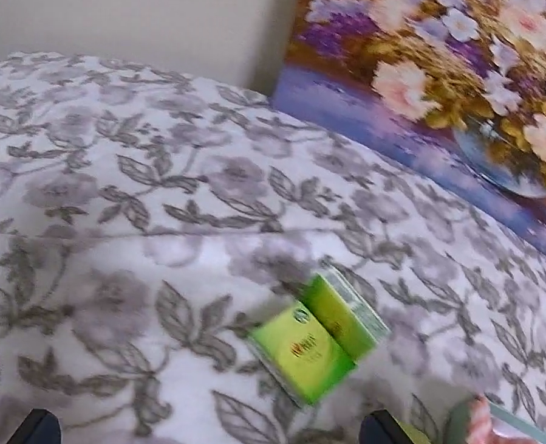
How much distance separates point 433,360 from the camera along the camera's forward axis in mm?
289

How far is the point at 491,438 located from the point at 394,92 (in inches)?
15.25

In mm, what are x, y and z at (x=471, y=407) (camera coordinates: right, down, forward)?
(159, 127, 230)

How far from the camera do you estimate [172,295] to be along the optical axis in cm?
26.9

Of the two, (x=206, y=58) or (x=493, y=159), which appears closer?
(x=493, y=159)

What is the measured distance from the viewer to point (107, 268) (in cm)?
26.9

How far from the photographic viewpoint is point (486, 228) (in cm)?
44.7

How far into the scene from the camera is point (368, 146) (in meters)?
0.486

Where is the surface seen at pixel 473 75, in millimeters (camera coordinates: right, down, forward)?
(250, -193, 390)

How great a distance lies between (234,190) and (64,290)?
185 millimetres

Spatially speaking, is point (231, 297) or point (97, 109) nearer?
point (231, 297)

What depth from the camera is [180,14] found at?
49.6 cm

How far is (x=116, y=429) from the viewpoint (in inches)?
7.57

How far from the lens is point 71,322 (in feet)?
0.763

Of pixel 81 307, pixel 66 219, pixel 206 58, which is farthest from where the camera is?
pixel 206 58

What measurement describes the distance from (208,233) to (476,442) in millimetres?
282

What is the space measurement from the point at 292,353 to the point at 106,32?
1.902 feet

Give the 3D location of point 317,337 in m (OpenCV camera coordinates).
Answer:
(0.032, 0.078, 0.250)

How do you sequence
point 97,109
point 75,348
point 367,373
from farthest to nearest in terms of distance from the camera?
point 97,109 → point 367,373 → point 75,348

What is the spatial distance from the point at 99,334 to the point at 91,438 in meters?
0.075

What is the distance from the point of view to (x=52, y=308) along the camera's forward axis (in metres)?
0.236

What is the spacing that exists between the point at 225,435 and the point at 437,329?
0.705 feet

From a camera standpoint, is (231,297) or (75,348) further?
(231,297)
